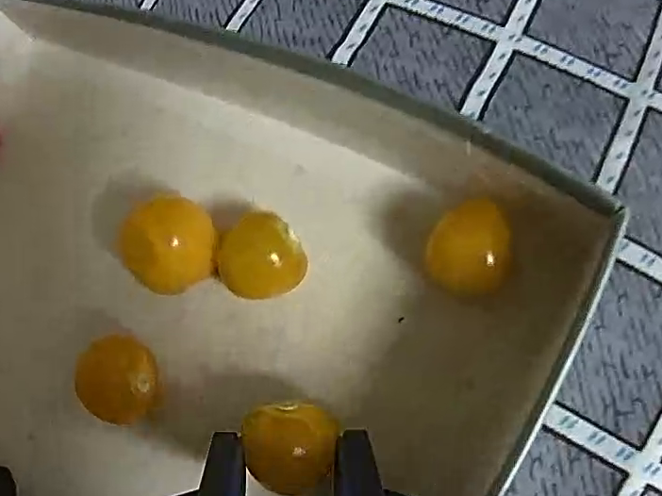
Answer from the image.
Given a 1 centimeter finger opening, is the smooth orange-yellow fruit at (166,242) narrow enough?
[1] Yes [2] No
Answer: [2] No
Does the yellow fruit at (260,259) come in wider than 3.3 centimeters?
[1] No [2] Yes
Answer: [1] No
Tell me if the yellow fruit at (260,259) is up or down from the orange fruit at (113,370) in this photo.
[1] down [2] up
Answer: [2] up
left or right: which way does the orange fruit at (113,370) go to reach the yellow fruit at (260,259)?
[1] right [2] left
Answer: [1] right
On screen, must the smooth orange-yellow fruit at (166,242) move down or up to reach the orange fruit at (113,370)?
[1] up [2] down
Answer: [2] down
Horizontally speaking, does the smooth orange-yellow fruit at (166,242) need to move left or right to be in the middle of the image?
[1] right [2] left
Answer: [1] right
